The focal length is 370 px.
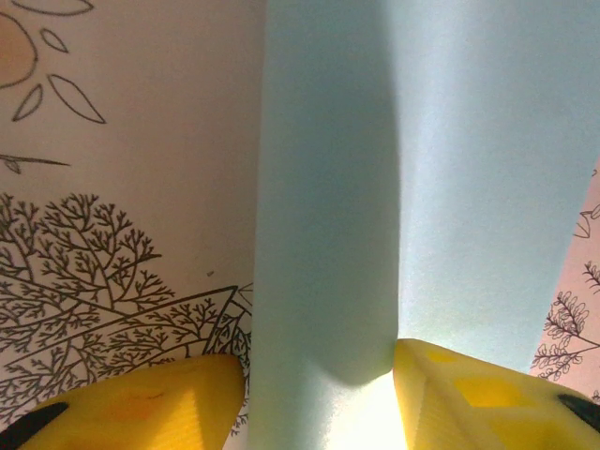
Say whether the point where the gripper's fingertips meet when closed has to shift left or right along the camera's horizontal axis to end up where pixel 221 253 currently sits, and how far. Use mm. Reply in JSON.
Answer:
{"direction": "left", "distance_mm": 19}

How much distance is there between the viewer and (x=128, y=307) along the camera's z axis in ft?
0.255

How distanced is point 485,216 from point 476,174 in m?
0.011

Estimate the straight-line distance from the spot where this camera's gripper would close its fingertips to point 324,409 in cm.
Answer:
1.6

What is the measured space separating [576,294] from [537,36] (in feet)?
0.247

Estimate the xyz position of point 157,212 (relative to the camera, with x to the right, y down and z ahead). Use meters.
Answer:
(-0.029, -0.003, 0.073)

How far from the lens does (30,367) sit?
0.254 ft

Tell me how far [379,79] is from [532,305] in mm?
80

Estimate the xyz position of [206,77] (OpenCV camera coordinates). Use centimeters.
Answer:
(-1.8, -2.7, 6.7)

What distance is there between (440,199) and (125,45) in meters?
0.071

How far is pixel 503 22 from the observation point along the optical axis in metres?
0.075

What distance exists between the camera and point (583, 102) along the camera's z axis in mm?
87

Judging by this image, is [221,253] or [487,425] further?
[221,253]

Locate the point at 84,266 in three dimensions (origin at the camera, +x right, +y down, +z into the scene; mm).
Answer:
(-44, 8, 73)

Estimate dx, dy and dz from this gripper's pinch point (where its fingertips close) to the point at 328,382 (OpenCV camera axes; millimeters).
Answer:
(5, 6, 1)

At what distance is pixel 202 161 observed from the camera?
0.071 m

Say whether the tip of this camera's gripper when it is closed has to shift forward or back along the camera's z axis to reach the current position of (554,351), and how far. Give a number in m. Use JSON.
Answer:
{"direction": "forward", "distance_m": 0.021}

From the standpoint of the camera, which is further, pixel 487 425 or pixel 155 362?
pixel 155 362

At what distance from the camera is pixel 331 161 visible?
0.076 metres

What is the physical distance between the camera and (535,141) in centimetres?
8.7

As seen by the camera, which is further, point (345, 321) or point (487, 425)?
point (345, 321)

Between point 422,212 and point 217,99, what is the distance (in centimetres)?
5.1

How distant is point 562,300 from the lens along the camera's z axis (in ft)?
0.353

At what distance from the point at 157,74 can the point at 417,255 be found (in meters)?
0.068

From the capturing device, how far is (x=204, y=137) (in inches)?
2.76
